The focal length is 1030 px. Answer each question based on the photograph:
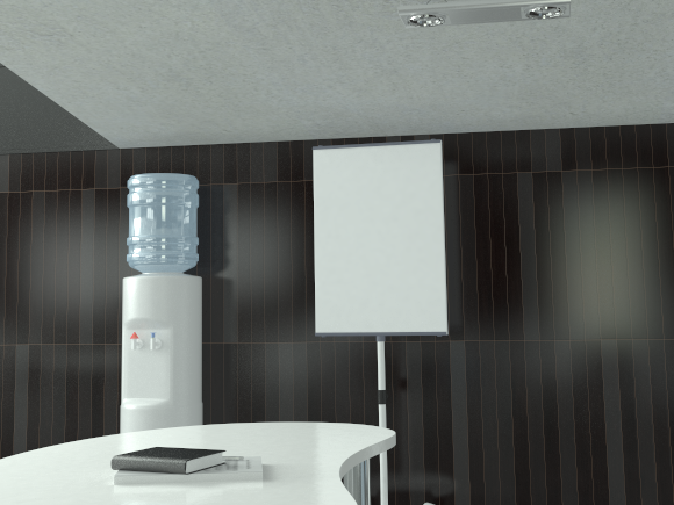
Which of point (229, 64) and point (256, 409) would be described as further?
point (256, 409)

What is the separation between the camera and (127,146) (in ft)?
19.2

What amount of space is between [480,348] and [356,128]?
1327 mm

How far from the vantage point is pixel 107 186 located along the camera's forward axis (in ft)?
19.3

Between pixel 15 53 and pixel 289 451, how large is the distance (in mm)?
2707

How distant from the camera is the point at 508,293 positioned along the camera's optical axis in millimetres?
5376

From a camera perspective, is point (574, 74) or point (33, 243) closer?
point (574, 74)

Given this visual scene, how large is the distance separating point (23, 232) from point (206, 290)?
1.15 meters

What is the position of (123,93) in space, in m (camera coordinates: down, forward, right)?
(-0.77, 4.97, -1.03)

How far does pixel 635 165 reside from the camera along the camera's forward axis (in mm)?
5282

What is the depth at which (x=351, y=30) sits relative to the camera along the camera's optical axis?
4190mm

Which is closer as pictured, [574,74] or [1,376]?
[574,74]

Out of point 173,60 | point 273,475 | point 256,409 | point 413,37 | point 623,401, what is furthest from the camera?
point 256,409

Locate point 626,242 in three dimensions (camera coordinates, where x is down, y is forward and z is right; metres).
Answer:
(-0.05, 5.27, 1.48)

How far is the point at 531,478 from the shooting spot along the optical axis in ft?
17.5

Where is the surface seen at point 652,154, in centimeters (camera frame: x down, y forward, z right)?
(-50, 527, 163)

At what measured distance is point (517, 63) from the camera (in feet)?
14.8

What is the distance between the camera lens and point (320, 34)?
4.23m

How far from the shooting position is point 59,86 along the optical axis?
4.89 m

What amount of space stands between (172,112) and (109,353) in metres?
1.47

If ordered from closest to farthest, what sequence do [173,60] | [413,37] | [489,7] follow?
[489,7]
[413,37]
[173,60]

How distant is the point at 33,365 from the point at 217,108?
1907 millimetres

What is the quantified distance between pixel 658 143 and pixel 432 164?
1.20 meters
